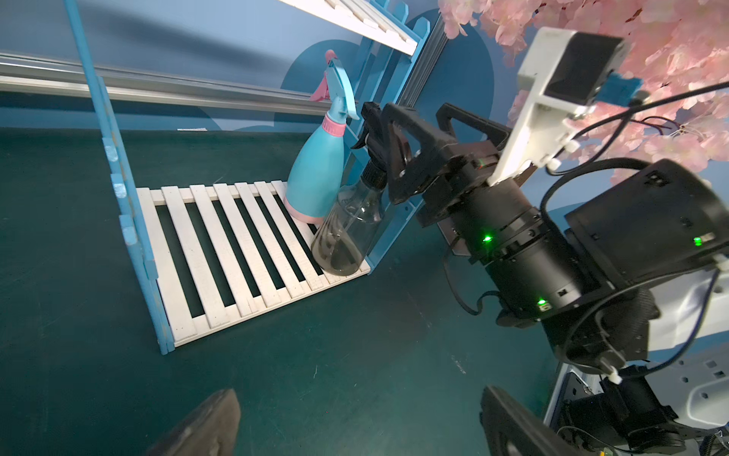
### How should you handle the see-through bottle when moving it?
Keep it upright and grip gently

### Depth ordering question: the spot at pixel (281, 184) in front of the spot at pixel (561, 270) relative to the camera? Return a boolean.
False

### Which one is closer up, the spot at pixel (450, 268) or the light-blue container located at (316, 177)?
The light-blue container located at (316, 177)

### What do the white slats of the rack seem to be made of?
Painted wood

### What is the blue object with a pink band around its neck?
A spray bottle

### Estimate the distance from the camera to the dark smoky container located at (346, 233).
0.325 m

